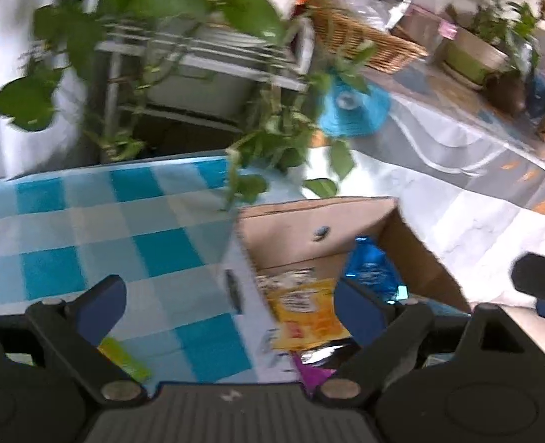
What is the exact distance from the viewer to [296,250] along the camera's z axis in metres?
0.347

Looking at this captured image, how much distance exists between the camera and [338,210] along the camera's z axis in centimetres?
33.9

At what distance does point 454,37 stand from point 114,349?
0.785 metres

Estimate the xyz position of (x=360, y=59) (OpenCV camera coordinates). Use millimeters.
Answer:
(105, -181, 390)

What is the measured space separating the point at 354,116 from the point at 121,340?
0.377 m

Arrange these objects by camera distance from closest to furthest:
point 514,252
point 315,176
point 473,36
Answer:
1. point 315,176
2. point 473,36
3. point 514,252

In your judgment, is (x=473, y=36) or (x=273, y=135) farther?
(x=473, y=36)

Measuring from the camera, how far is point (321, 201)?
0.322m

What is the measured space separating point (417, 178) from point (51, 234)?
19.56 inches

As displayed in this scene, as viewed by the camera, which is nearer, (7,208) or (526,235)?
(7,208)

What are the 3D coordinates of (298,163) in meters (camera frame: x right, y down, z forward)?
(0.033, -0.072, 0.464)

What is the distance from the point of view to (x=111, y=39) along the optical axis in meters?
0.290

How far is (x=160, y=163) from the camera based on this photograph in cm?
44.1

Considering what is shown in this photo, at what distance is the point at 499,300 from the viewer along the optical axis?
2.708 feet

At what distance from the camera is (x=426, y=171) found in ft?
1.753

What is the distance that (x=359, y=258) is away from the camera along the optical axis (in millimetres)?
290

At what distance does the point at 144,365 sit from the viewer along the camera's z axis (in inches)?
9.89

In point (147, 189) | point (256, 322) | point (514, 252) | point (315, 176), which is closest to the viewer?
point (256, 322)

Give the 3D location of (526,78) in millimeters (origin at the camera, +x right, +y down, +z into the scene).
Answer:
(577, -297, 641)

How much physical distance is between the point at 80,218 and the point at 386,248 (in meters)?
0.324

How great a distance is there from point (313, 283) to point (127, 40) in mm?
269

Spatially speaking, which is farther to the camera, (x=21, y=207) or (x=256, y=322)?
(x=21, y=207)

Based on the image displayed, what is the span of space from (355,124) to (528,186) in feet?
1.247
